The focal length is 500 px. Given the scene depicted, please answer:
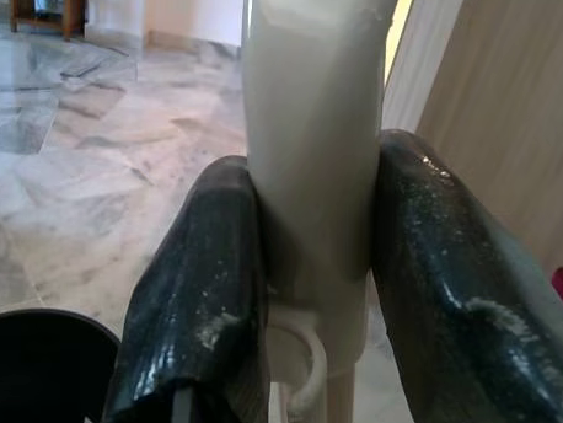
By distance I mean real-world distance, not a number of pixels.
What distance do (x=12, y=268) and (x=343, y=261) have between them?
4.123ft

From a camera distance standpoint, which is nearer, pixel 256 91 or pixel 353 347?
pixel 256 91

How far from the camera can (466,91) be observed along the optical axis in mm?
997

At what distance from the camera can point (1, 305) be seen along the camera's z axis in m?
1.053

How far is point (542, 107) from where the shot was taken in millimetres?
1003

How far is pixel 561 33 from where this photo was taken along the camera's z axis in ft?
3.061

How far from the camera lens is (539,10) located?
3.009 feet

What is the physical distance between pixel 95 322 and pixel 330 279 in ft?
2.359

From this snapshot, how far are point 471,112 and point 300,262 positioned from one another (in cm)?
103.3

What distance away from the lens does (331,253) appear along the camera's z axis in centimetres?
8.0

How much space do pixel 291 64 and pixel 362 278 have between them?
3.8 centimetres

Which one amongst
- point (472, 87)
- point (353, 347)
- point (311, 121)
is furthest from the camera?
point (472, 87)

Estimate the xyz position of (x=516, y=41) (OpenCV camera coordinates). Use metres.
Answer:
(0.445, -0.323, 0.944)

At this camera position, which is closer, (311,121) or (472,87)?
(311,121)

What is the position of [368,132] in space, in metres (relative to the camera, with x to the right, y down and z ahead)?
(0.012, -0.011, 0.072)

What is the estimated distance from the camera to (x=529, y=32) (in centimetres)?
93.6

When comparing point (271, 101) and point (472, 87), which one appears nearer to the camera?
point (271, 101)

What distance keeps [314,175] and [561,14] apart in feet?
3.443

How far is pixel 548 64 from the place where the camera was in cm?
96.0

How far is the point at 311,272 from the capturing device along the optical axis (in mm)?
81

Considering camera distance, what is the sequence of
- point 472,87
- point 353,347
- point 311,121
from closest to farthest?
1. point 311,121
2. point 353,347
3. point 472,87

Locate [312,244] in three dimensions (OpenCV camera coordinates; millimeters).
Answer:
(5, 5, 78)

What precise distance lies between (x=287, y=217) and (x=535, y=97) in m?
1.068
